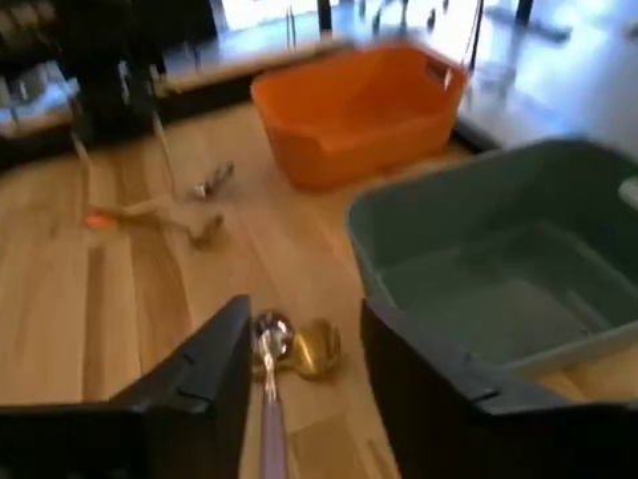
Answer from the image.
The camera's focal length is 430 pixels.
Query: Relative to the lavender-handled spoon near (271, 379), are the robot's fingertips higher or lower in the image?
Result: Higher
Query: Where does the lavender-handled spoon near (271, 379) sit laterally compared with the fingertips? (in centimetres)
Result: Left 1.5 cm
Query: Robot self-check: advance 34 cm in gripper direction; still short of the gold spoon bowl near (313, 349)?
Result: No
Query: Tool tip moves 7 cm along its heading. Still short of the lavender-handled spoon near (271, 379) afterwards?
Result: Yes
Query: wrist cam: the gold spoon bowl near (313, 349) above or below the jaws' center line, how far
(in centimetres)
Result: Down 12.0 cm
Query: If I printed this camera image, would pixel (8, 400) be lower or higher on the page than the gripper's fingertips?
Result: Lower
